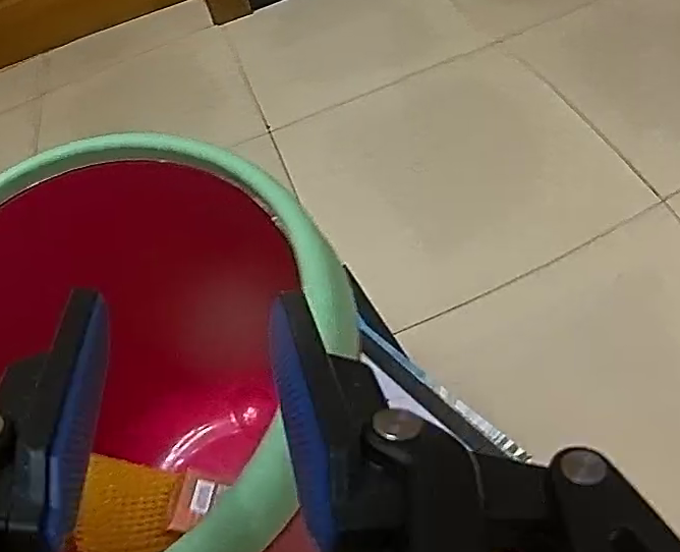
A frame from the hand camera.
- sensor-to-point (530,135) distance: 0.991 m
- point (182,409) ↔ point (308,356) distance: 0.372 m
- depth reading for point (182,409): 0.449 m
